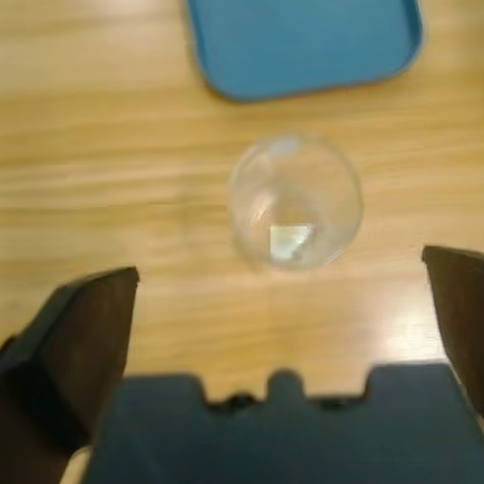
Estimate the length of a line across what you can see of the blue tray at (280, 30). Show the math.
True span ~ 17.1 cm
Edge pixels: (193, 33), (422, 33)
Span in pixels = 422 - 193 = 229 px
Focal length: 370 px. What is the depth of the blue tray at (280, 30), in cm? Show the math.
Depth = focal length * true span / span in pixels = 370 * 17.1 / 229 = 27.6 cm
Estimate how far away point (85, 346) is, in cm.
9.0
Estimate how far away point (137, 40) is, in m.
0.28
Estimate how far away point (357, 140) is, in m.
0.28
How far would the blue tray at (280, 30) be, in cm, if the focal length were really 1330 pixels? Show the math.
Depth = focal length * true span / span in pixels = 1330 * 17.1 / 229 = 99.3 cm
